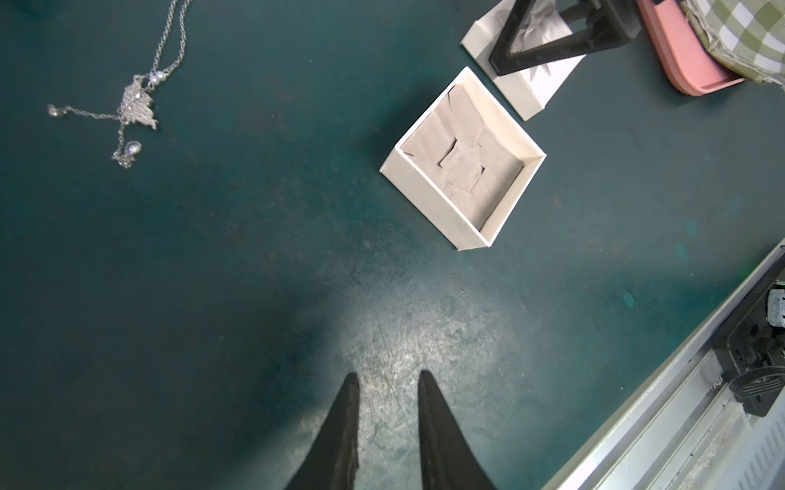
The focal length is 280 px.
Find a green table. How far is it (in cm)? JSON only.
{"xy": [221, 263], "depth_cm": 13.6}
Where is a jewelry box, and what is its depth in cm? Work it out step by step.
Location: (429, 199)
Opposite edges: (421, 212), (514, 119)
Size in pixels = sqrt((514 - 421)^2 + (212 - 119)^2) = 132 px
Actual size: about 7.9 cm
Depth = focal length * actual size / size in pixels = 280 * 7.9 / 132 = 16.8 cm
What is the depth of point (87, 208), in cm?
12.3
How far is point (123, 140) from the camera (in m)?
0.132
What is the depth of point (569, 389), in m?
0.185
